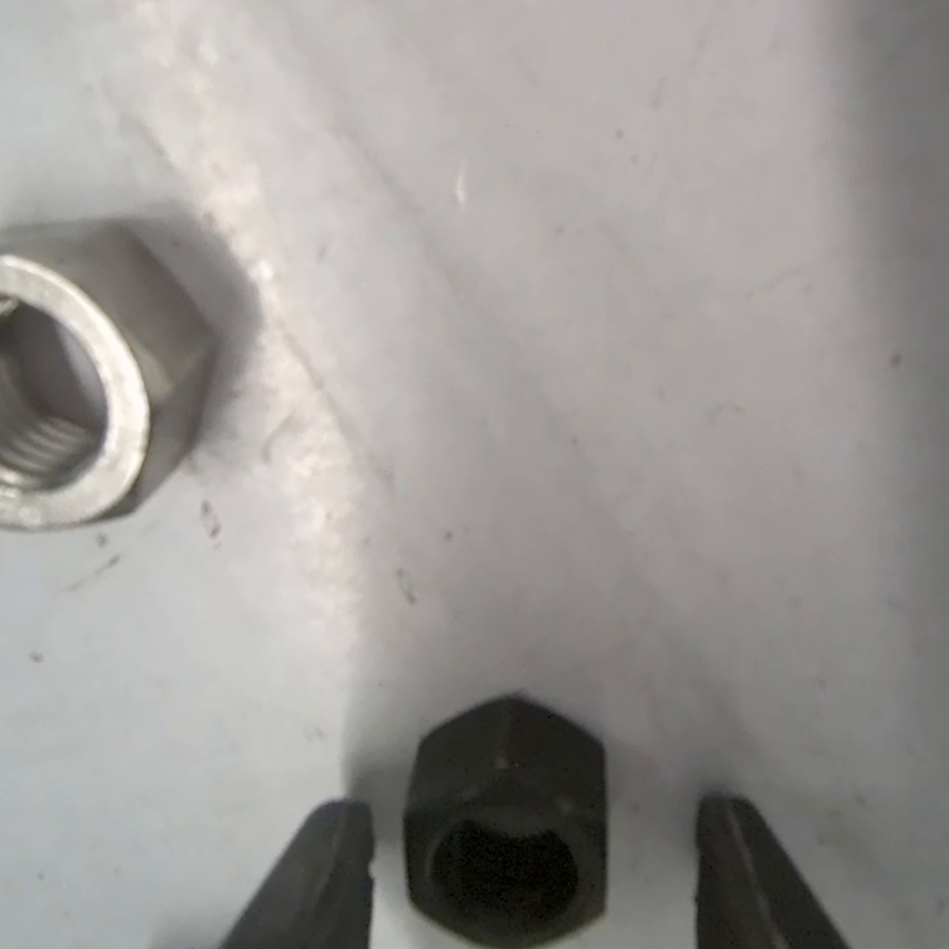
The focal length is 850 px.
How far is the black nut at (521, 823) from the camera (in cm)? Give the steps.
Physical size ≈ 2.0 cm
Edges: (403, 823), (605, 823)
Size in the image = 605 − 403 = 202 px
Depth = focal length × physical size ÷ size in the image = 850 × 2.0 ÷ 202 = 8.4 cm
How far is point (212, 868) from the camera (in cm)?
10.1
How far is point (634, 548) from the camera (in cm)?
8.5
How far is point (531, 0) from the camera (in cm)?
7.1
